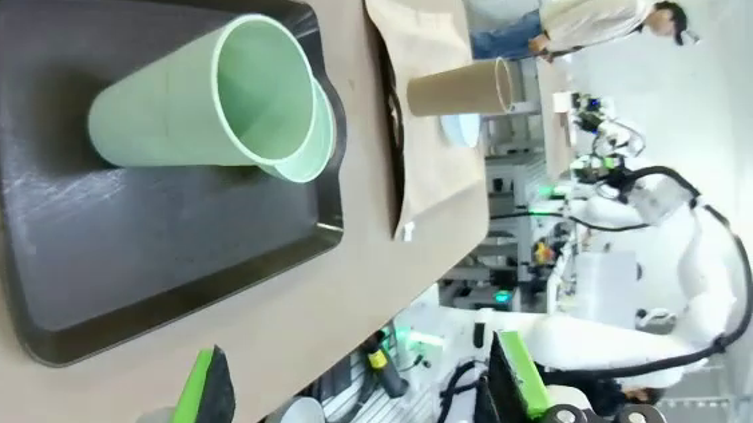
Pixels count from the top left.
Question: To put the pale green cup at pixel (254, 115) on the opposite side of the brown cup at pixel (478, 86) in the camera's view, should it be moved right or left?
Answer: Right.

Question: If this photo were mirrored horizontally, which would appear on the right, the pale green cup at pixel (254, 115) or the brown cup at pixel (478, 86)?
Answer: The pale green cup.

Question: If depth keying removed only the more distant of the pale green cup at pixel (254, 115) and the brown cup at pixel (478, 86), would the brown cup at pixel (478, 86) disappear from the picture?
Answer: Yes.

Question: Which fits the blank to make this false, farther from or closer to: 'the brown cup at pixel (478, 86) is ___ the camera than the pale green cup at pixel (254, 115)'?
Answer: Closer to.

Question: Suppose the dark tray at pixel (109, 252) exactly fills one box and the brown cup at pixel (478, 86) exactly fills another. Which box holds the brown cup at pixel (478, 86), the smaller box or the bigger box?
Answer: The smaller box.

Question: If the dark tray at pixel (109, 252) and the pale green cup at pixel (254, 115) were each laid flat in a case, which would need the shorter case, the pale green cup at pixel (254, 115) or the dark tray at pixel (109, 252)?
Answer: The pale green cup.

